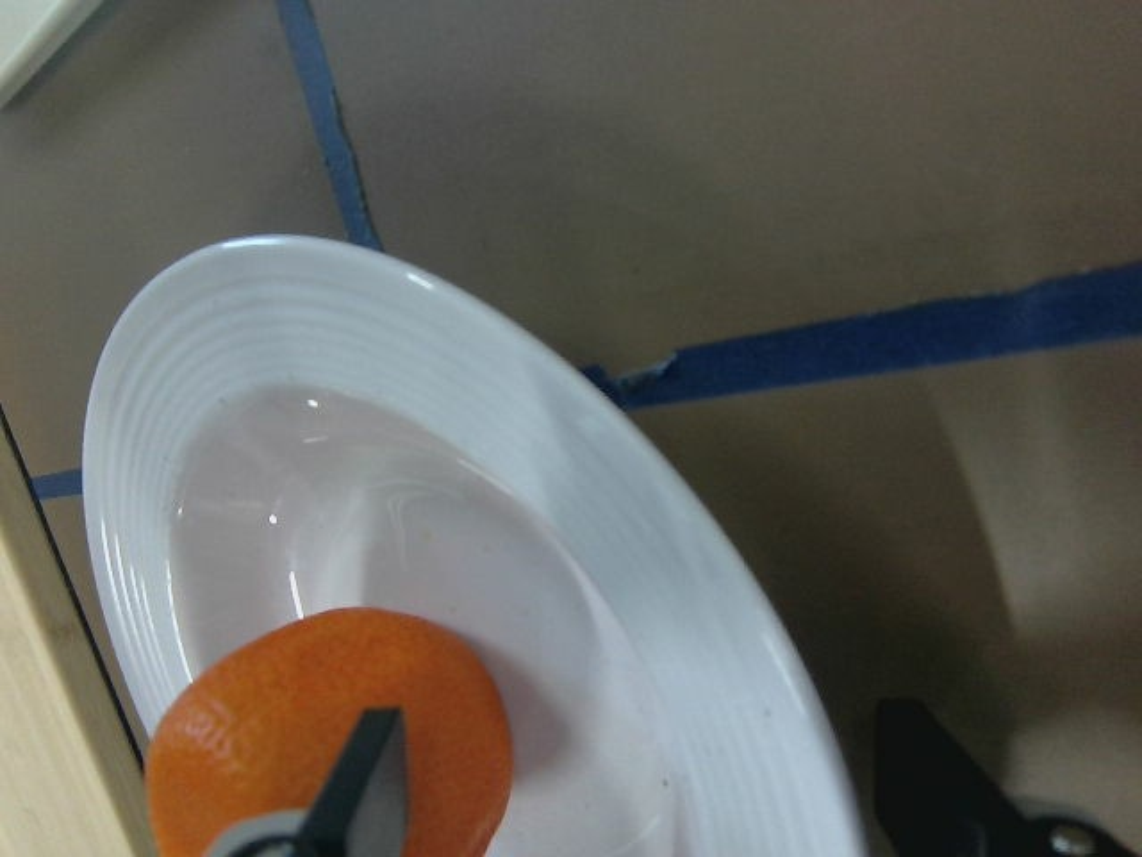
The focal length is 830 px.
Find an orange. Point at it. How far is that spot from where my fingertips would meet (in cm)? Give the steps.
Where the fingertips would meet: pixel (635, 727), depth ~ 16.0 cm
Orange: pixel (247, 745), depth ~ 15.7 cm
Ahead = object depth - fingertip depth = 15.7 - 16.0 = -0.3 cm
Right of the fingertips ~ -7.4 cm
Down from the fingertips ~ 0.3 cm
Straight-line distance = sqrt(ahead**2 + right**2 + down**2) = sqrt((-0.3)**2 + (-7.4)**2 + 0.3**2) = 7.4 cm
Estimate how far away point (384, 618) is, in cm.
18.9
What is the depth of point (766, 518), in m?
0.16
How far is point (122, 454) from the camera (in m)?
0.22
